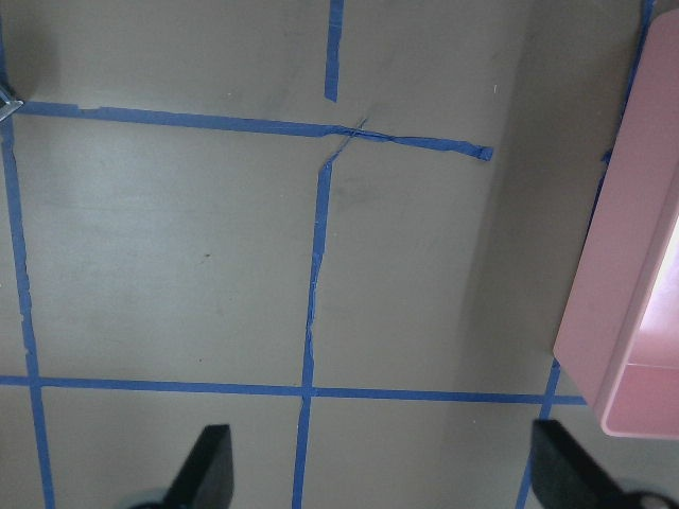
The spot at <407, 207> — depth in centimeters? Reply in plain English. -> The spot at <407, 207> sits about 41.0 cm away.
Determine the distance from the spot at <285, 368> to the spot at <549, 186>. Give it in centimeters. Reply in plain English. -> Just about 27.9 cm.
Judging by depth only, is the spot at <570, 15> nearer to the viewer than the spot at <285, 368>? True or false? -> True
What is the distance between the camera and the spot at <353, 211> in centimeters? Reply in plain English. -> The spot at <353, 211> sits about 40.8 cm away.
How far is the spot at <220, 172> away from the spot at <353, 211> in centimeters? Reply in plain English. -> 11.2 cm or so.
